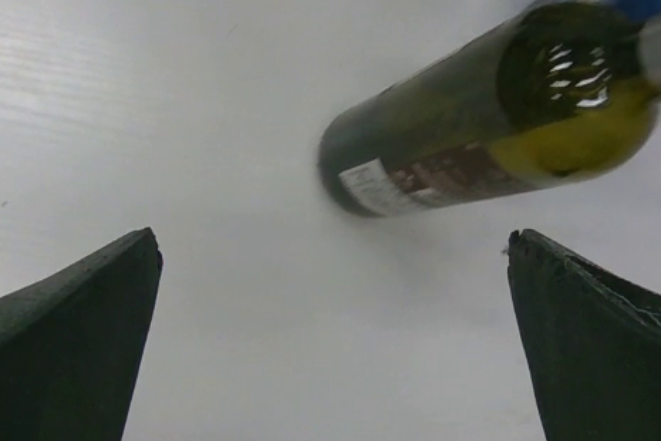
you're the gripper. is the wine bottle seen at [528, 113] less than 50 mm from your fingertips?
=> No
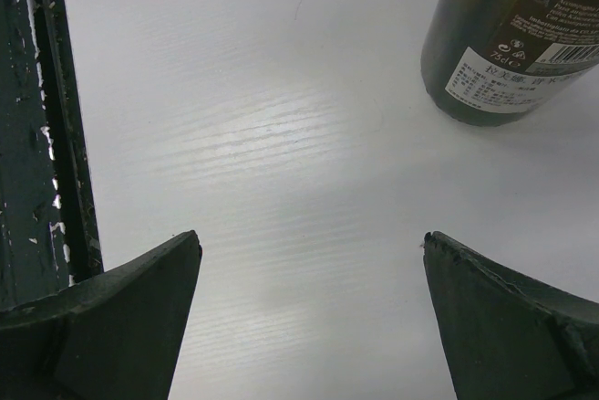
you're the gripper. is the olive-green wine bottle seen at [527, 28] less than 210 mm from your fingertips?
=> Yes
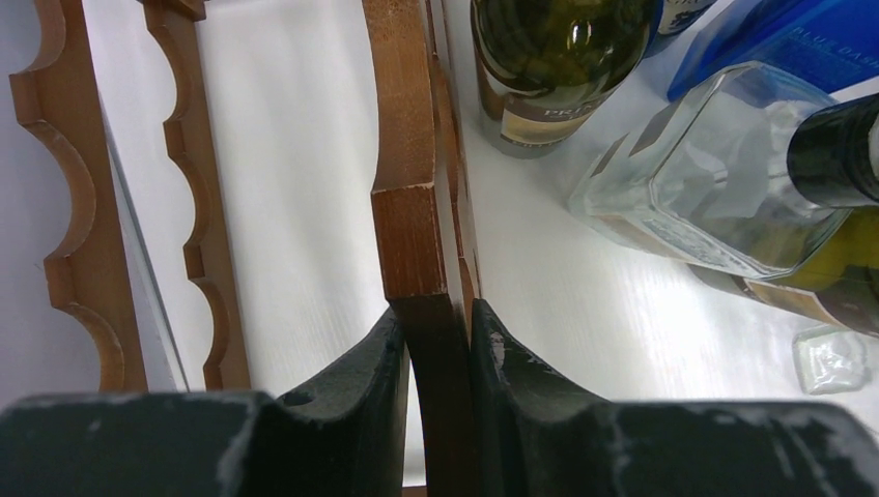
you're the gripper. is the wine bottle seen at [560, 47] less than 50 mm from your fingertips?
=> No
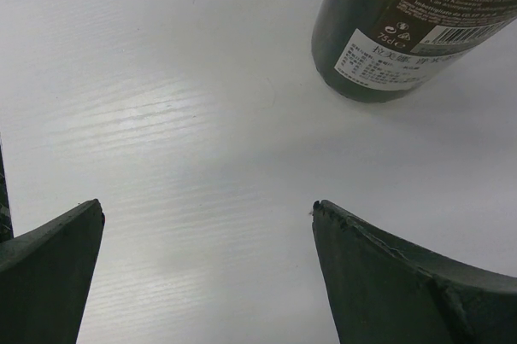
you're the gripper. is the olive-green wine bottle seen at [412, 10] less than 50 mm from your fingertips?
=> No
